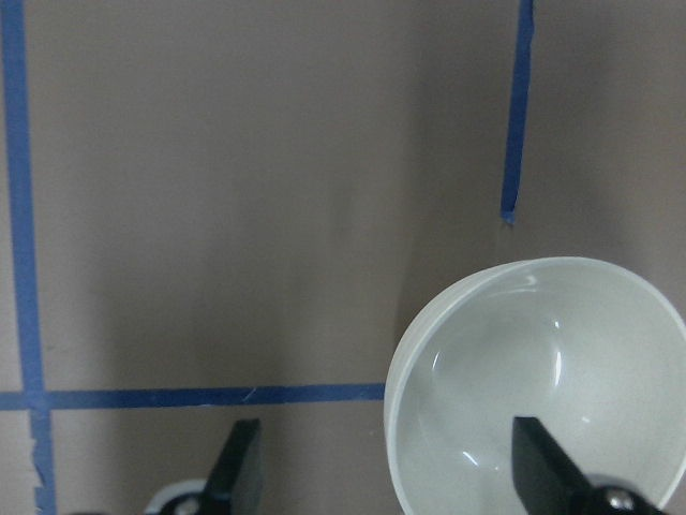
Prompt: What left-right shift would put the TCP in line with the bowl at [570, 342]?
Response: Close to 11.0 cm right.

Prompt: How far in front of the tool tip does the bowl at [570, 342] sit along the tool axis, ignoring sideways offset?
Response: Estimated 11.3 cm.

